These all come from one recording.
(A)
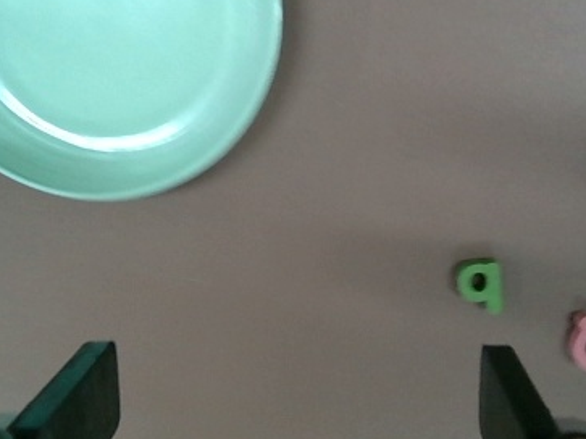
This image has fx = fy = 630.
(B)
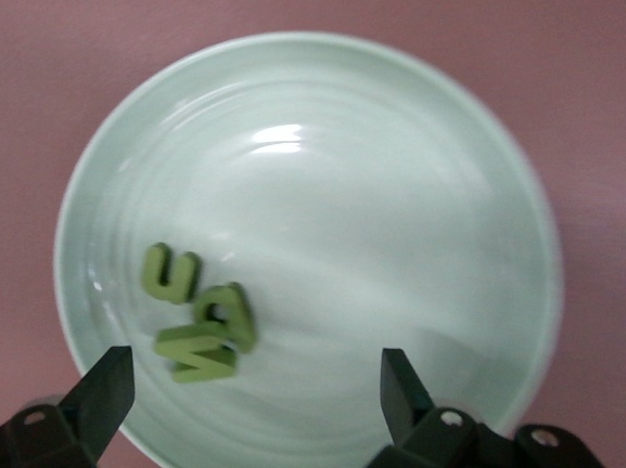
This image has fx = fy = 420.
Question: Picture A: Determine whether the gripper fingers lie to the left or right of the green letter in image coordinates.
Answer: left

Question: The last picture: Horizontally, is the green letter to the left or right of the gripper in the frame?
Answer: left

